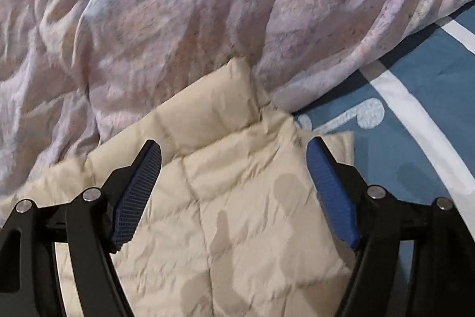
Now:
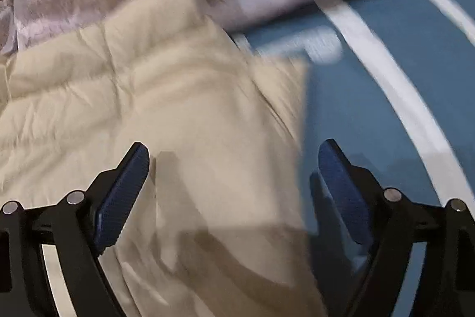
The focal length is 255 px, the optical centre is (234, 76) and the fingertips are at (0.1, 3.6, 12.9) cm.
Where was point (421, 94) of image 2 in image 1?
[451, 141]
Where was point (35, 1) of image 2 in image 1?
[115, 98]
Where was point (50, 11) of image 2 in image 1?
[131, 106]
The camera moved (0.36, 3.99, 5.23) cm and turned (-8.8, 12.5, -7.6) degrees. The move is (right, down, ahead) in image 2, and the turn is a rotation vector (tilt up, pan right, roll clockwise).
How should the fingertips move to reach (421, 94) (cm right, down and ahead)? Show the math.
Match in image 1: (451, 141)
Lens distortion: too large to triangulate
Depth: about 16.3 cm
Right of the camera: about 14.9 cm
Down from the camera: about 1.4 cm
From the fingertips = (right, down, depth) - fingertips = (14.9, 1.4, 16.3) - (0.1, 3.6, 12.9) = (14.8, -2.2, 3.4) cm
If I closed now, would that point be between the fingertips? no
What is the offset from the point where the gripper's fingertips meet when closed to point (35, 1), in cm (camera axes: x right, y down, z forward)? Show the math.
Match in image 1: (115, 98)
Lens distortion: too large to triangulate
Depth: about 19.4 cm
Right of the camera: about -20.4 cm
Down from the camera: about -7.7 cm
From the fingertips = (right, down, depth) - fingertips = (-20.4, -7.7, 19.4) - (0.1, 3.6, 12.9) = (-20.5, -11.3, 6.5) cm
If I closed now, would that point be between the fingertips? no
